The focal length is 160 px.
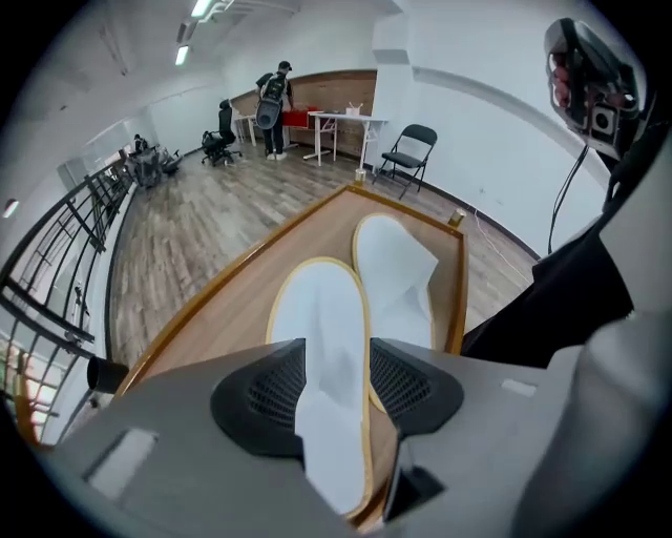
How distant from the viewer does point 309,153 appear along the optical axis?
2552 mm

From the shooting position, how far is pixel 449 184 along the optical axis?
5.551 ft

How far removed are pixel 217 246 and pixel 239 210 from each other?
1.614ft

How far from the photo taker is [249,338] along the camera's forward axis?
143 mm

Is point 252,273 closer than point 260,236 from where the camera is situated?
Yes

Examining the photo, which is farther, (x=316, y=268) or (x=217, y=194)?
(x=217, y=194)

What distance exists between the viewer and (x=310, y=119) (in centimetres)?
180.5

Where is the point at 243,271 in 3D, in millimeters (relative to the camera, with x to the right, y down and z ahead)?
(-126, 11, 192)

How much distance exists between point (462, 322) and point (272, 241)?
28.0 centimetres

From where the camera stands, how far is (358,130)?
2005 mm

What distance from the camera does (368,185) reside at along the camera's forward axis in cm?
183.6

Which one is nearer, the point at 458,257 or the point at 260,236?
the point at 458,257

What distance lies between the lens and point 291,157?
2430mm

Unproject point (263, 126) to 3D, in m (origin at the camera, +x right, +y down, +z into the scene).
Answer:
(-1.099, -2.007, 1.758)

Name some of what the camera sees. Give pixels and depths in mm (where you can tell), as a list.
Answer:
- bench (201, 326): 140 mm
- person (275, 95)

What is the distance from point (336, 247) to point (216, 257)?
1206 mm

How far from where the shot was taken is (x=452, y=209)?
1704mm

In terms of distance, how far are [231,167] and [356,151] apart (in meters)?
2.159
